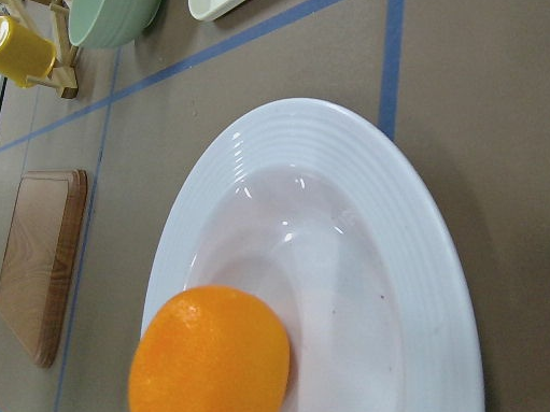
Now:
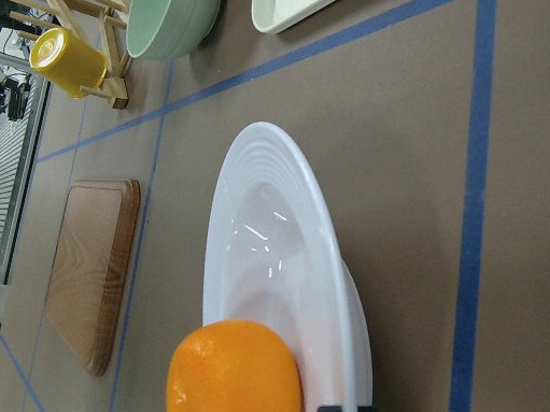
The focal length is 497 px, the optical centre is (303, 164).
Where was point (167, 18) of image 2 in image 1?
[106, 5]
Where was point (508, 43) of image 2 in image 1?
[413, 29]
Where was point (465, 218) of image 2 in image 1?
hidden
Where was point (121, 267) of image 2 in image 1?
[67, 258]
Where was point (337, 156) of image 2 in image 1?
hidden
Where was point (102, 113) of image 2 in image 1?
[53, 103]
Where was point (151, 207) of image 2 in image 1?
[97, 196]
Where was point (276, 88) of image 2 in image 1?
[212, 75]
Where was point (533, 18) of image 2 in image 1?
[435, 4]
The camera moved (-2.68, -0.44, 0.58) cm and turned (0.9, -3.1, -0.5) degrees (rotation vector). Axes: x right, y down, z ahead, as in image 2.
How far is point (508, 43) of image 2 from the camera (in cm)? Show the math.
Same point in image 1: (413, 29)
Lens distortion: small
With the camera's turn undone = (413, 29) rotated by (-0.9, 3.1, 0.5) degrees = (442, 37)
Disparity in x = 442 − 508 = -66 px
Pixels from centre = 442 − 303 = 139 px
Depth = (focal length × move right − pixels from centre × move ahead) ÷ disparity = (497 × (-2.68) − 139 × 0.58) ÷ (-66) = (-1331.96 − 80.62) ÷ (-66) = -1412.58 ÷ (-66) = 21.4 cm
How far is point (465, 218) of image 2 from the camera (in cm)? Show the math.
Same point in image 1: hidden, so can't triangulate
Depth by eye ≈ 21.1 cm
